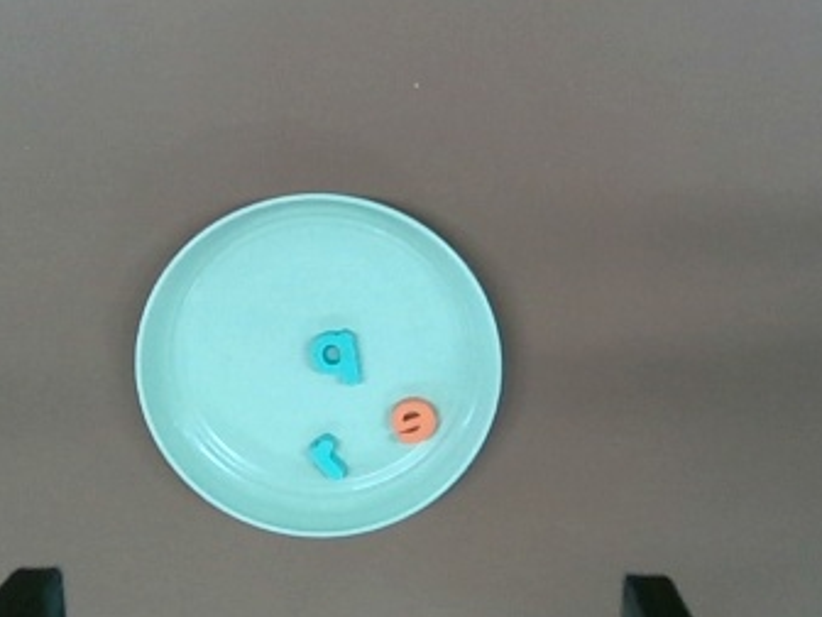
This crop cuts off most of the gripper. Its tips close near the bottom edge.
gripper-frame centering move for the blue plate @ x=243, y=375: left 8.2 cm, down 5.3 cm
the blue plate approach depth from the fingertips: 36.6 cm
